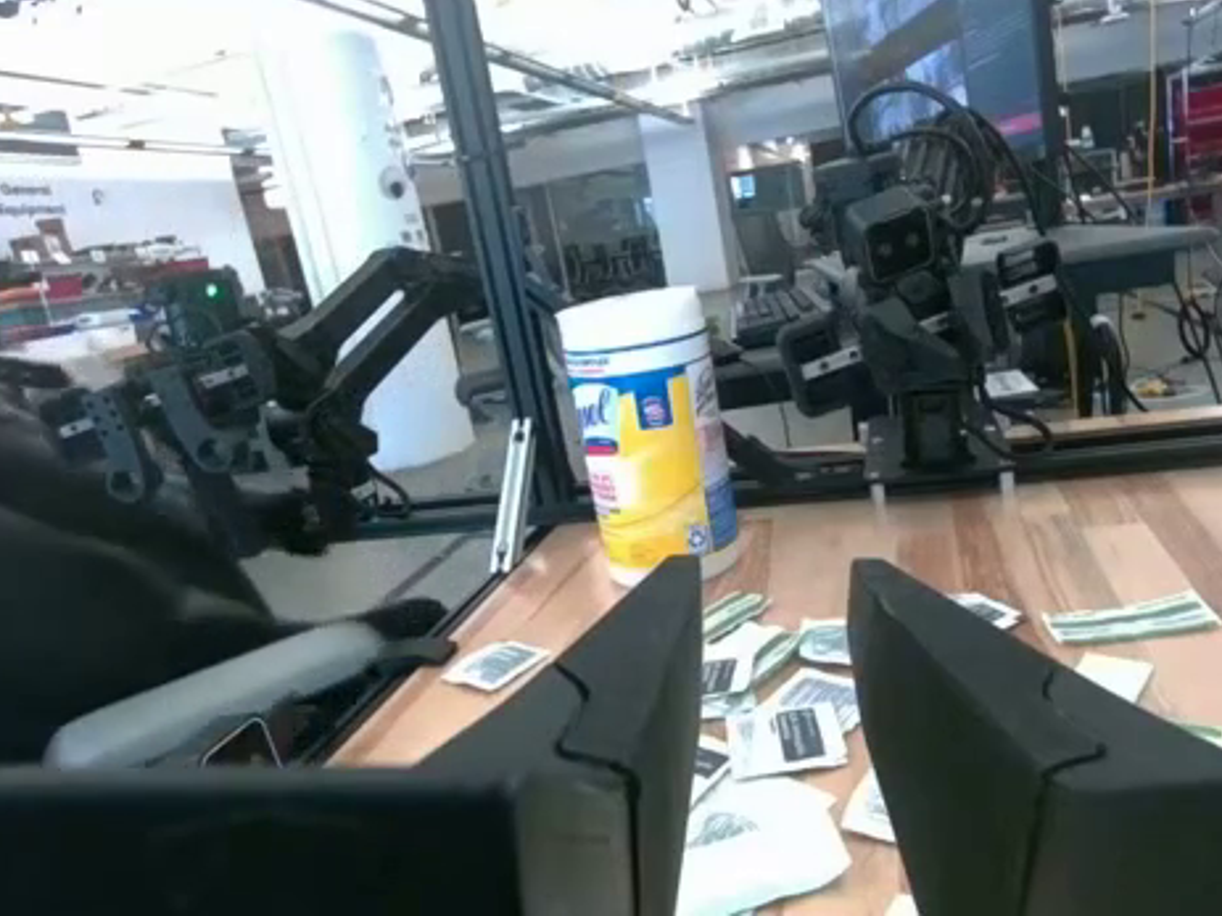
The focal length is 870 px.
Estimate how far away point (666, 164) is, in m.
5.132
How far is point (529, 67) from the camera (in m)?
4.846
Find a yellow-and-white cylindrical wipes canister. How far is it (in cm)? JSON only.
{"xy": [637, 352], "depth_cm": 56.3}
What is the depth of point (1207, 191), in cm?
462.0
